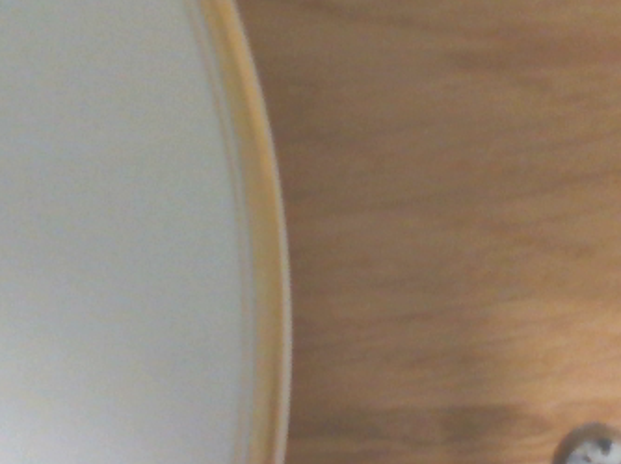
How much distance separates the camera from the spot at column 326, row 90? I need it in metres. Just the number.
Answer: 0.169
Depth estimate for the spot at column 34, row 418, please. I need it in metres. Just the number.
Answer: 0.153
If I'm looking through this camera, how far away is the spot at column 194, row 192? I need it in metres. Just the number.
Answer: 0.147
